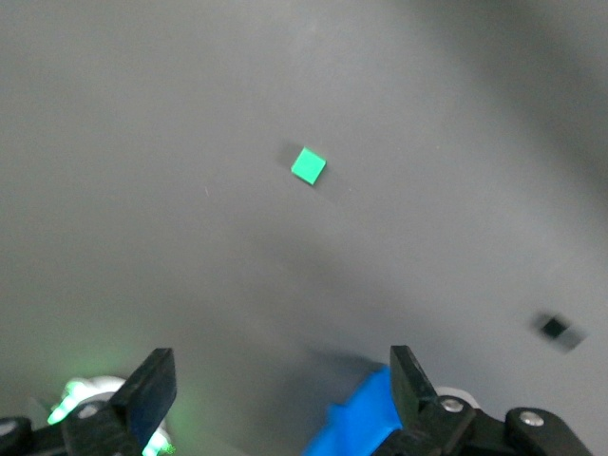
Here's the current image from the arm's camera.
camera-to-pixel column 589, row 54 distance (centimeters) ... 47.9
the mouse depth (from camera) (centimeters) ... not visible
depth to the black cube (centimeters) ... 58.7
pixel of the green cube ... column 309, row 166
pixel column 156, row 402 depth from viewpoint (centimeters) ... 13.4
